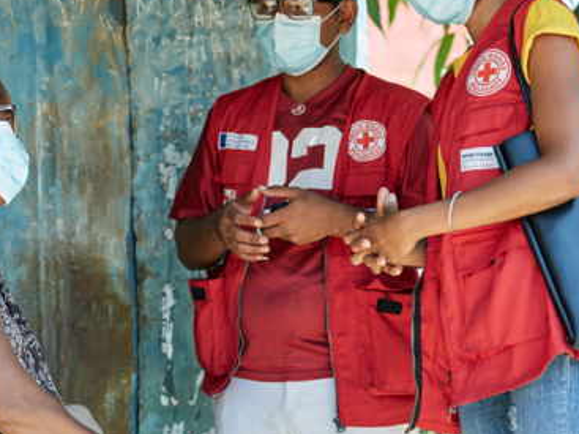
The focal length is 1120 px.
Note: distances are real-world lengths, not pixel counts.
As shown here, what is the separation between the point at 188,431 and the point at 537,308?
1.98 meters

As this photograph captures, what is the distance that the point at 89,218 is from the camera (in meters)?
3.91

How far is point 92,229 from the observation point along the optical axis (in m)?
3.91

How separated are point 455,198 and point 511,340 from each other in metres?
0.31

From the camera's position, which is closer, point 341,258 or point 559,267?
point 559,267

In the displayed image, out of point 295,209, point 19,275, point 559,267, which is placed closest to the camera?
point 559,267

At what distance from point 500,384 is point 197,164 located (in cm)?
134

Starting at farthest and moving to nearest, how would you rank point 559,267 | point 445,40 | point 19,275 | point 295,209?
point 445,40, point 19,275, point 295,209, point 559,267

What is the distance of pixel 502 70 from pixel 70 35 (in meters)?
1.90

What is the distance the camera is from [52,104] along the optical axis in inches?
151

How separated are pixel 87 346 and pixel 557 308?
2022 mm

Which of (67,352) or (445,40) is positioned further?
(445,40)

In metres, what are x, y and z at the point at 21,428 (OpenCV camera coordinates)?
(-0.52, 0.42, 2.17)

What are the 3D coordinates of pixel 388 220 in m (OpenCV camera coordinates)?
(0.22, 0.01, 2.51)

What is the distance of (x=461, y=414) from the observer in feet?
8.43

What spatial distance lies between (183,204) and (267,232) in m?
0.49

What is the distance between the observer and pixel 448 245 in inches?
100

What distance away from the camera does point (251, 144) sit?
3.27m

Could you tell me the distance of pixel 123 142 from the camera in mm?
3976

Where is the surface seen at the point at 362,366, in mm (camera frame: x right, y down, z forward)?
(186, 390, 2968)

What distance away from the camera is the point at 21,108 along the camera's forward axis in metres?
3.77

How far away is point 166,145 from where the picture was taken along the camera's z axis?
4040 millimetres

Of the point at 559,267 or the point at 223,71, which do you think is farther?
the point at 223,71
